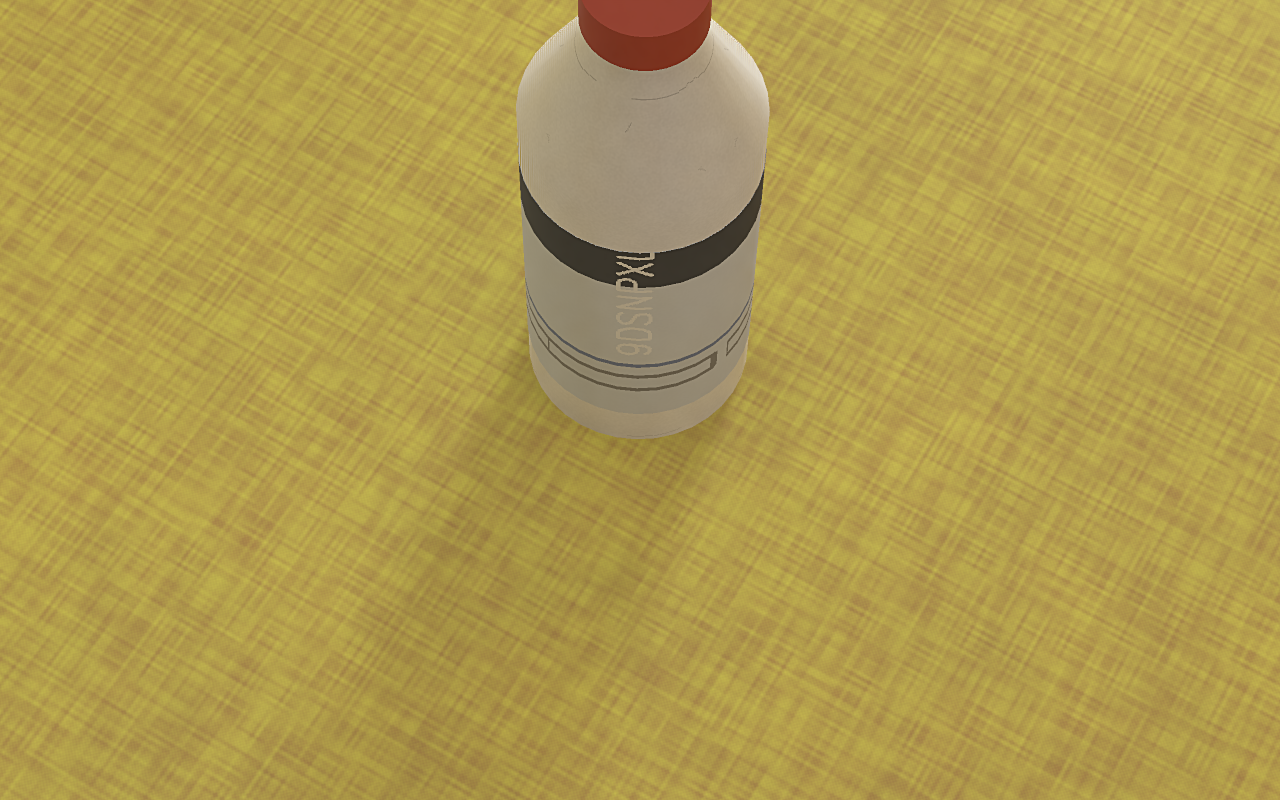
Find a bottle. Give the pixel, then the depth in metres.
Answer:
(640, 213), 0.623 metres

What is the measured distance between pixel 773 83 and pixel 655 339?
13.3 centimetres

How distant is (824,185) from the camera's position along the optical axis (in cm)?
76.3

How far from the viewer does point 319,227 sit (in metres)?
0.755

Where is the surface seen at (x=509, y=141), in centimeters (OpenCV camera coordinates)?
(-3.7, -7.4, 76.9)

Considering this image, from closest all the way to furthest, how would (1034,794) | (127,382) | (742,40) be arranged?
(1034,794), (127,382), (742,40)

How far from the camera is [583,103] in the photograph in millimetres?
612

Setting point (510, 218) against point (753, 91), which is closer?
point (753, 91)

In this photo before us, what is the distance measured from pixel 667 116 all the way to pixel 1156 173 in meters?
0.211

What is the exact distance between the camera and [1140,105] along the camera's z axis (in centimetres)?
77.7

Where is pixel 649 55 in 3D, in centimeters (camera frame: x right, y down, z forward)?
(0.2, -7.6, 59.2)

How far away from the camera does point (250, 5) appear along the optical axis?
79.0 cm

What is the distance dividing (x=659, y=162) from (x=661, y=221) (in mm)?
17

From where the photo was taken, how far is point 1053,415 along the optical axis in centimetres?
73.0

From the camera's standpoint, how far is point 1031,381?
28.92 inches

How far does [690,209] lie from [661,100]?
3.0cm

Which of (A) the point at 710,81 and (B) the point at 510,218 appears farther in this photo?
(B) the point at 510,218

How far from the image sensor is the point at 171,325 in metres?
0.740
